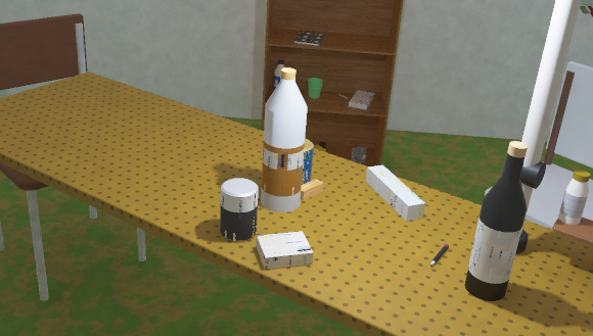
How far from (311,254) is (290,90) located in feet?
1.098

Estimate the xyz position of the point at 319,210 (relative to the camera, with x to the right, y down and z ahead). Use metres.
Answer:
(0.051, 0.095, 1.483)

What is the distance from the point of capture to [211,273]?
251.4cm

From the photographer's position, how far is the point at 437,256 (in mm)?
1335

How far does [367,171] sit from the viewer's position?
160.4cm

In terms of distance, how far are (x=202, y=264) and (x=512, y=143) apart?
1.652 metres

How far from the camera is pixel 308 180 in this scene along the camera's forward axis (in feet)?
5.083

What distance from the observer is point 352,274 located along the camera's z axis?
128.1cm

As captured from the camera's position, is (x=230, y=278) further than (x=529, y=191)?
Yes

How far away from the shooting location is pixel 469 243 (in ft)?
4.605

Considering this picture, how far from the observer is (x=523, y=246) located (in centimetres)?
137.4

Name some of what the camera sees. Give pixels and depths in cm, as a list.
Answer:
- bottle (575, 198): 131.0 cm
- box (284, 249): 129.2 cm

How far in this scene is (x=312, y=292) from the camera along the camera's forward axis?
1224mm

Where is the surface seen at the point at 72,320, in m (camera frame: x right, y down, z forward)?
(-0.741, 0.503, 2.239)

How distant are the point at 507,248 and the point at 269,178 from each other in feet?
1.690

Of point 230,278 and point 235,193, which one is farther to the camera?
point 230,278

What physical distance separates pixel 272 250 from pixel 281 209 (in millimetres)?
190
